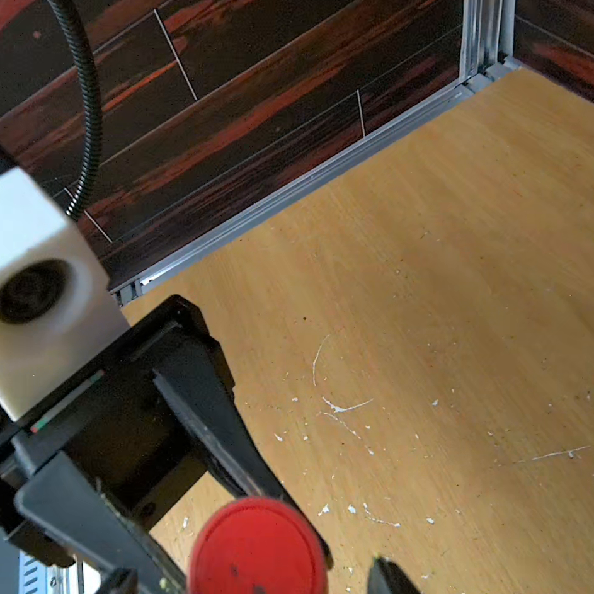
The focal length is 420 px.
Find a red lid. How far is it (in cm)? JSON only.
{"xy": [257, 572], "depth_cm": 10.0}
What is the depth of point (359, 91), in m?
0.67
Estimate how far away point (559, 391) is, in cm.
38.6
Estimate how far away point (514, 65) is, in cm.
61.5
